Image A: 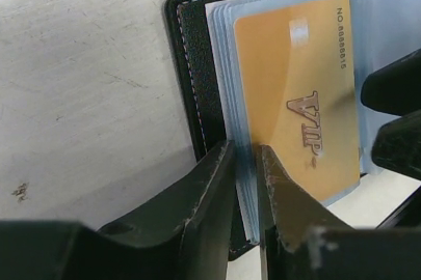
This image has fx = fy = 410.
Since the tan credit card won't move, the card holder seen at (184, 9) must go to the right in the image to meet it.
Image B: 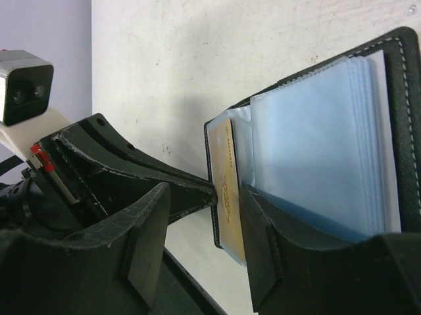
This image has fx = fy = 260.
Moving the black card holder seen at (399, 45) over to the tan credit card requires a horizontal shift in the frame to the left.
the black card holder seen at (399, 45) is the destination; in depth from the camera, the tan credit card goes closer
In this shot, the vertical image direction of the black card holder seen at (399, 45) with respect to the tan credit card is up.
